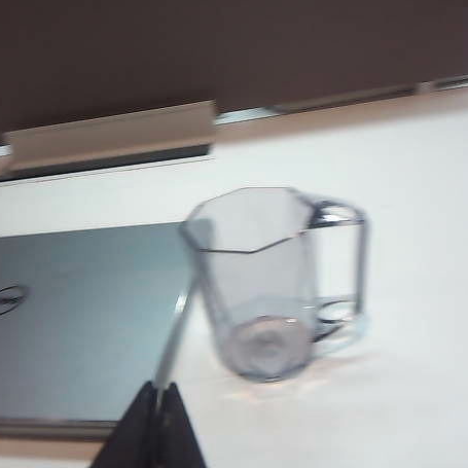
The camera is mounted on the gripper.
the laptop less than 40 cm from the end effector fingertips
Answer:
yep
